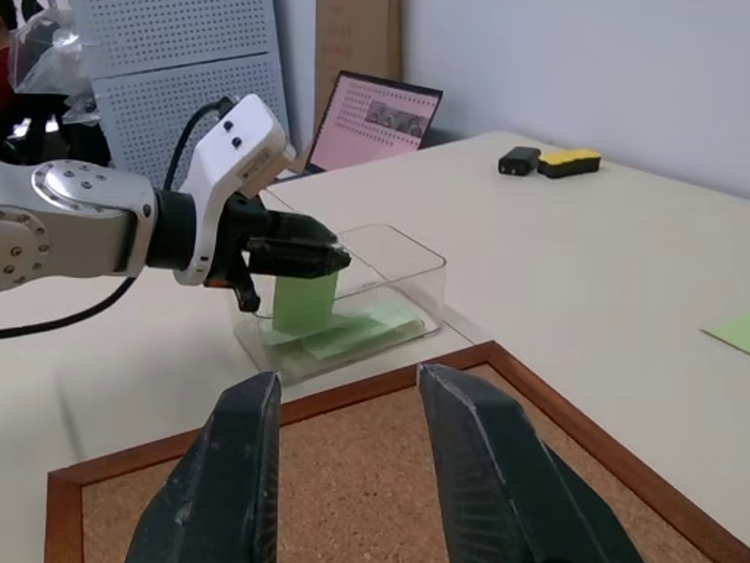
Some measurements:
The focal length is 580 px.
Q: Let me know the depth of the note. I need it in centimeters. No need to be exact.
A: The note appears at a camera distance of 40 cm.
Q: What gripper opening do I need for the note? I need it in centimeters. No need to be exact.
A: The breadth of the note is about 4 cm.
